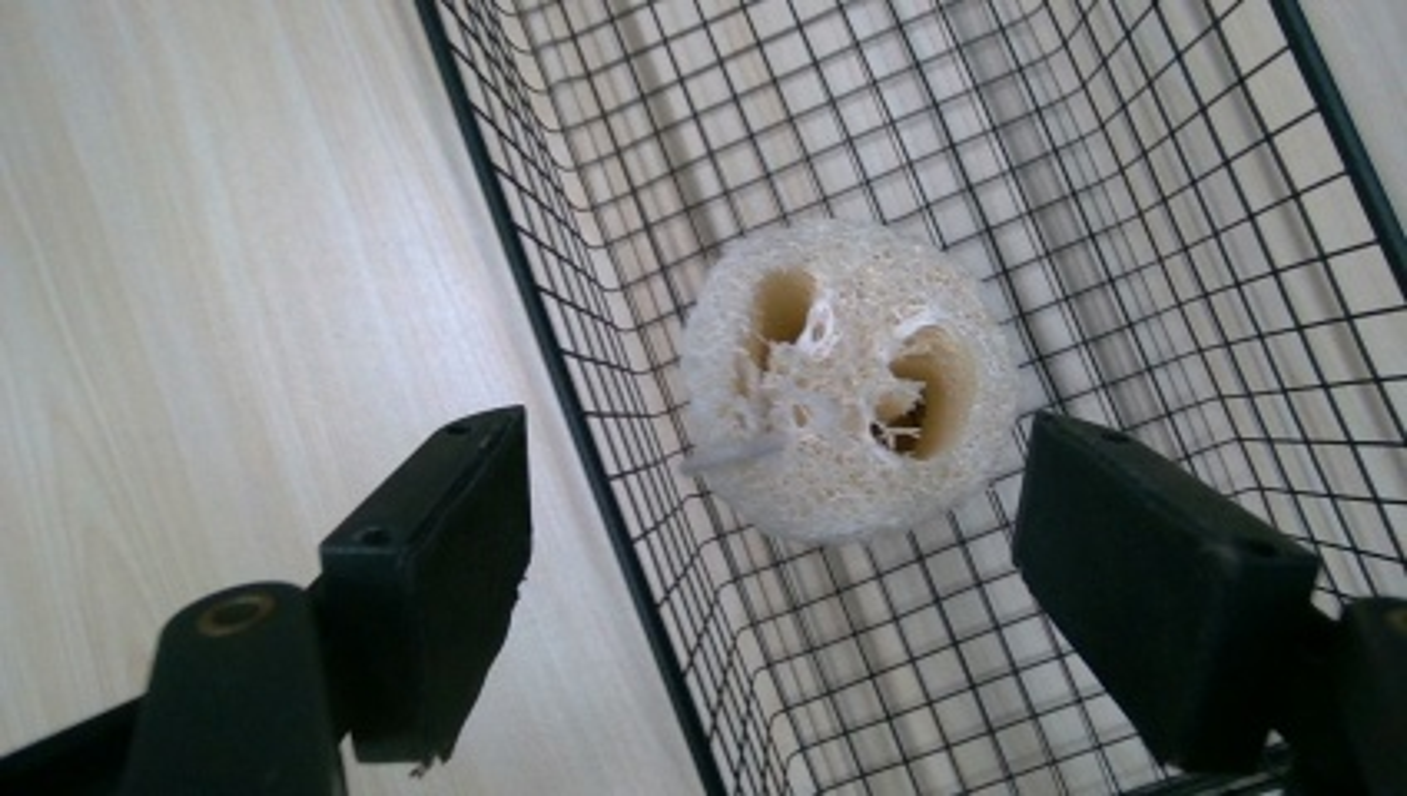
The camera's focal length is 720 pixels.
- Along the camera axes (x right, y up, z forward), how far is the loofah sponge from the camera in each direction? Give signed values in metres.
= (0.026, 0.007, 0.129)
